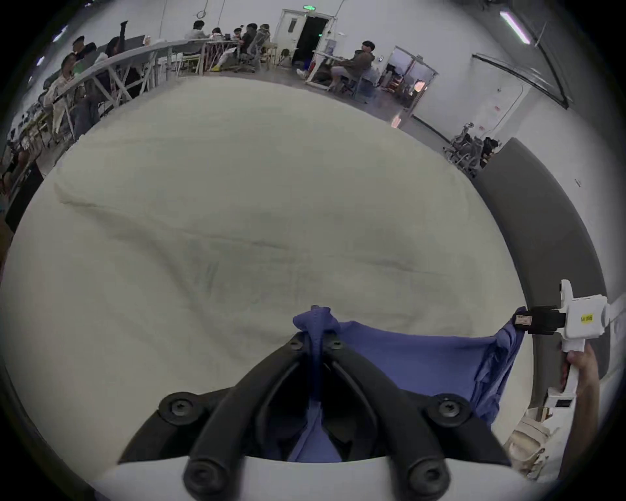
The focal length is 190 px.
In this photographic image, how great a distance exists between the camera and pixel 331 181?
0.339 m

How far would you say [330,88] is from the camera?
108.38 inches

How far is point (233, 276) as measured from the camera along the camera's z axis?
0.654ft

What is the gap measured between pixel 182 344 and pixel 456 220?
0.704 meters

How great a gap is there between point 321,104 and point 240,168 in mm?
601

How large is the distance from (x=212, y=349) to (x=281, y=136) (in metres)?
0.429

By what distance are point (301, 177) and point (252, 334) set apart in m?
0.266

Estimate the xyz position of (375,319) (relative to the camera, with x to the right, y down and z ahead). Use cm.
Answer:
(8.3, 9.1, 22.9)

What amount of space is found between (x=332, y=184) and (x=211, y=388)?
360 mm

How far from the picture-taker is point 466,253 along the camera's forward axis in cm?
39.9

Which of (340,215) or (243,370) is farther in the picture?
(340,215)

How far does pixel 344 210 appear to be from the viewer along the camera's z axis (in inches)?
12.17

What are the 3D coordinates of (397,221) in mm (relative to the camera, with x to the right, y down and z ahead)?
(170, -60, 346)

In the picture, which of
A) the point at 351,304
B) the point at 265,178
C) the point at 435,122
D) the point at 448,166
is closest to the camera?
the point at 351,304

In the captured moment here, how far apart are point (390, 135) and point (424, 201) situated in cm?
43.8

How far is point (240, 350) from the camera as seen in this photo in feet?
0.539

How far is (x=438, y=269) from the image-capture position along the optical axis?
1.052 ft

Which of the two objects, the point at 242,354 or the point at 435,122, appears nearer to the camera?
the point at 242,354

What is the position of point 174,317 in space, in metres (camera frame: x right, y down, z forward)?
(-0.149, 0.071, 0.155)

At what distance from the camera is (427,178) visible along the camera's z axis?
550mm

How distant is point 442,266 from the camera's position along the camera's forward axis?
12.99 inches

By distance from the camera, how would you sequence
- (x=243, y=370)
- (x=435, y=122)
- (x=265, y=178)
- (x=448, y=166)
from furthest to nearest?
(x=435, y=122), (x=448, y=166), (x=265, y=178), (x=243, y=370)
